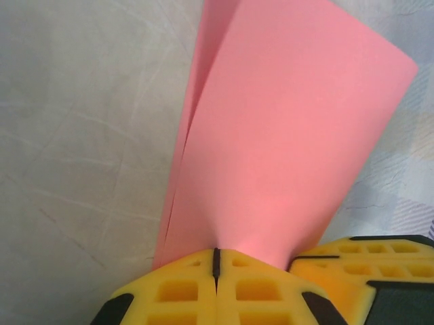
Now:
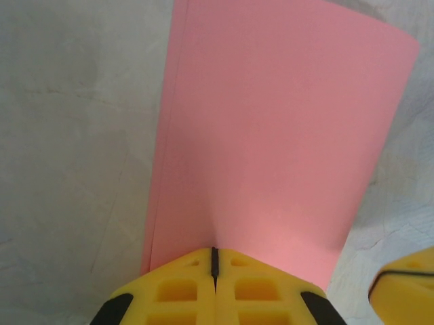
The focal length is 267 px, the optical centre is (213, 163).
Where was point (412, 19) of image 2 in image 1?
out of view
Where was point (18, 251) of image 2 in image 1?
out of view
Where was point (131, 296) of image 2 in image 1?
on the gripper
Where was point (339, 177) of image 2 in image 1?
[222, 208]
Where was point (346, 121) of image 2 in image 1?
[199, 126]
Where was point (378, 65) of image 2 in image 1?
[240, 15]
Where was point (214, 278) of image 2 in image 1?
on the gripper
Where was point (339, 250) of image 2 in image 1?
hidden
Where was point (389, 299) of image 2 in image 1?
out of view
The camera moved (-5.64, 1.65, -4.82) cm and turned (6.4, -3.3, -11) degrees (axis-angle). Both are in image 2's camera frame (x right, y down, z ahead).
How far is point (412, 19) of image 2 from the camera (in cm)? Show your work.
Same point in image 1: out of view, so can't triangulate
Depth ≈ 11.9 cm
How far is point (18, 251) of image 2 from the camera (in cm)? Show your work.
Same point in image 1: out of view, so can't triangulate
Depth ≈ 6.0 cm
